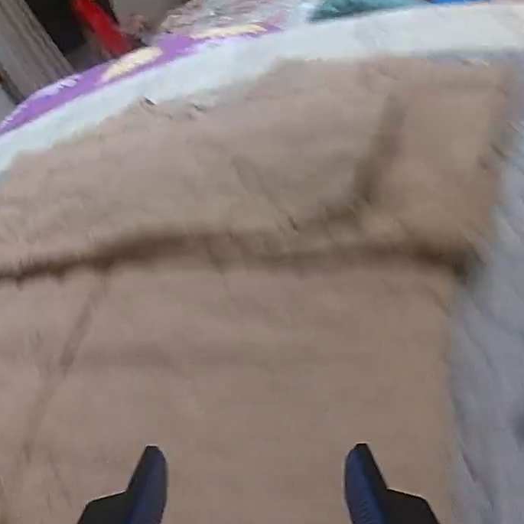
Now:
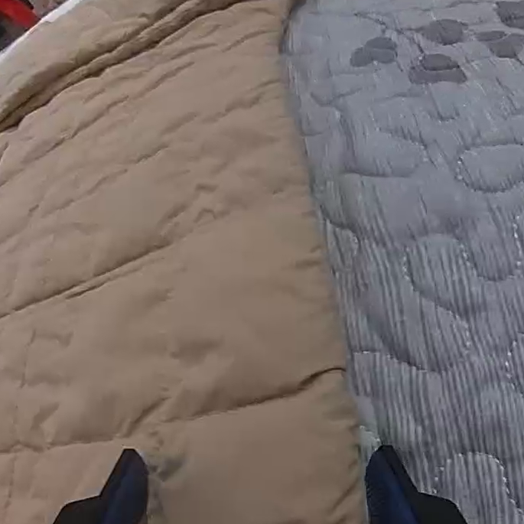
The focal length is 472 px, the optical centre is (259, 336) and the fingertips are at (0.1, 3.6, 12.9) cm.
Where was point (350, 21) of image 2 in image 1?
[516, 348]
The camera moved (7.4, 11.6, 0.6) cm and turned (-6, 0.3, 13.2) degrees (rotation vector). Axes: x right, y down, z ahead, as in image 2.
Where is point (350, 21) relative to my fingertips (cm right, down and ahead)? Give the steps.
Same point in image 1: (516, 348)
Lens distortion: too large to triangulate
Depth ≈ 19.5 cm
Right of the camera ≈ 4.6 cm
Down from the camera ≈ -15.8 cm
From the fingertips = (right, down, depth) - fingertips = (4.6, -15.8, 19.5) - (0.1, 3.6, 12.9) = (4.5, -19.4, 6.6) cm
If I closed now, would that point be between the fingertips? no
